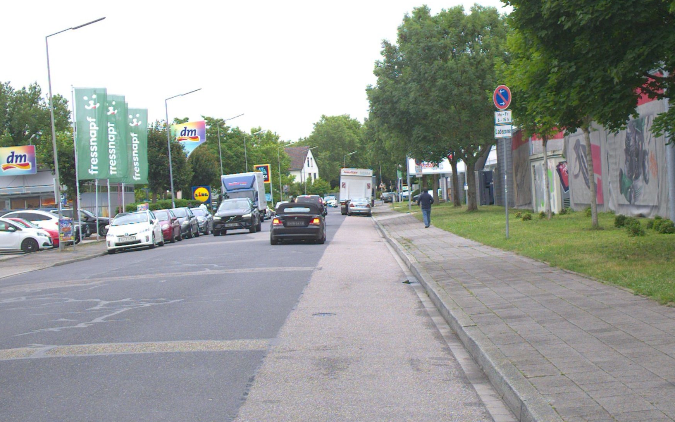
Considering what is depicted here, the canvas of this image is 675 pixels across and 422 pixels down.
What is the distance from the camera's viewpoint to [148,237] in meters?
49.2

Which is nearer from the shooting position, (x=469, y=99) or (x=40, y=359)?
(x=40, y=359)

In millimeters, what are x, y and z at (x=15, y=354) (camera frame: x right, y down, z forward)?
(-3205, 1415, 13215)

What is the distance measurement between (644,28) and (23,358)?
1465 centimetres

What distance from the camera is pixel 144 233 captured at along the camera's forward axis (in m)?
49.2

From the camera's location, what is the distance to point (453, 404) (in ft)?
31.7

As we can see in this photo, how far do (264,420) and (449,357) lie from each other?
4.02 m

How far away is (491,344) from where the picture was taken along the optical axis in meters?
12.1

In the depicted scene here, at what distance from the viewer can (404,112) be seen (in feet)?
212

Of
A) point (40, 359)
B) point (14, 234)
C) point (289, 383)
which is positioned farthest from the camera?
point (14, 234)

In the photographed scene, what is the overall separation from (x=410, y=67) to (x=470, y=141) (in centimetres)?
520

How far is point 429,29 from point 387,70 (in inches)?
156

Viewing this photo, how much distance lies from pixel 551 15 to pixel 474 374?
11533 millimetres

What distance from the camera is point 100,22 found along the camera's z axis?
5139 centimetres

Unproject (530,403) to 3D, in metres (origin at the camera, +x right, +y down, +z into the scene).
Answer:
(1.27, 1.26, 8.76)

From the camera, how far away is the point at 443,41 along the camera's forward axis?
6381cm

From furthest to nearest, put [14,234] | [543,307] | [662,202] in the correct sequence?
1. [14,234]
2. [662,202]
3. [543,307]

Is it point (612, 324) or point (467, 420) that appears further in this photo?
point (612, 324)

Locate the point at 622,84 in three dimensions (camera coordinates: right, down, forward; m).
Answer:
(4.57, -2.02, 21.29)

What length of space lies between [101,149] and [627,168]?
24738 millimetres

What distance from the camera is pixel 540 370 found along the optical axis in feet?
33.7

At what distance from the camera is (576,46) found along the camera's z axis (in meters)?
22.2

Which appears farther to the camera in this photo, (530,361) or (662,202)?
(662,202)
